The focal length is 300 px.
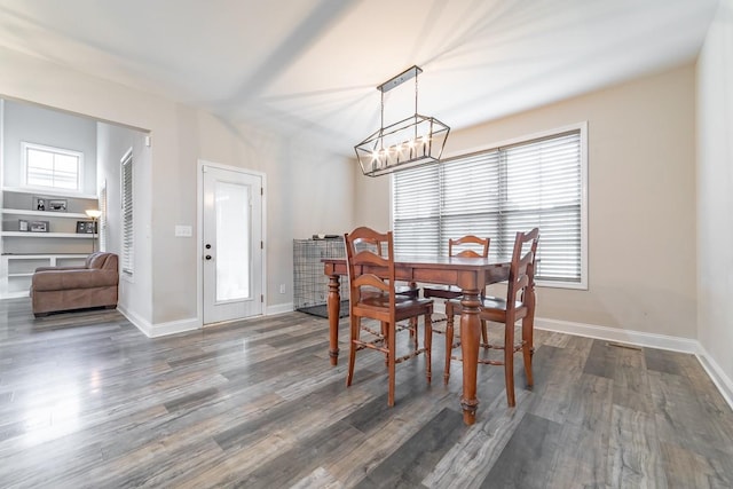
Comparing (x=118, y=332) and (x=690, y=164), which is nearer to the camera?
(x=690, y=164)

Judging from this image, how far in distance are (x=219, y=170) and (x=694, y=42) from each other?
15.3 ft

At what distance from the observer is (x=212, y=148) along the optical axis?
3.72 metres

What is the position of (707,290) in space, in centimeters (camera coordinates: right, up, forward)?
(266, -36, 238)

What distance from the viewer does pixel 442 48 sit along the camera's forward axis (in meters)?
2.44

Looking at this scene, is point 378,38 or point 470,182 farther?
point 470,182

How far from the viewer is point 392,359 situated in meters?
1.84

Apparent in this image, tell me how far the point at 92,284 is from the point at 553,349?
5939 mm

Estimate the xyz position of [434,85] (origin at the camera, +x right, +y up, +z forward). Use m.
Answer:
(0.68, 1.58, 3.03)

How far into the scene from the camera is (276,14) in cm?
209

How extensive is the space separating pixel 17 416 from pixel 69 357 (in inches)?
42.3

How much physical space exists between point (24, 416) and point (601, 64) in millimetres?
4814

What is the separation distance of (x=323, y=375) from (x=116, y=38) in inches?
117

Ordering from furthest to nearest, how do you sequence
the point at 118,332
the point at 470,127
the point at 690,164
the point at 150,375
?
the point at 470,127, the point at 118,332, the point at 690,164, the point at 150,375

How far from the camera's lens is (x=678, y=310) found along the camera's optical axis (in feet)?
8.89

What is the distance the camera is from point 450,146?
168 inches

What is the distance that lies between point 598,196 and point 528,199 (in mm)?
669

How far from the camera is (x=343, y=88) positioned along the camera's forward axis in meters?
3.09

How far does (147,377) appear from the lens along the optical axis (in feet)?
7.27

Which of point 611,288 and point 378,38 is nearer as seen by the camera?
point 378,38

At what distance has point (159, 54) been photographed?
2.52 metres

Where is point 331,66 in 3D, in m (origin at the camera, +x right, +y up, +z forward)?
(-0.31, 1.57, 2.70)

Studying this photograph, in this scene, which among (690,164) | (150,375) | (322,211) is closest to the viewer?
(150,375)
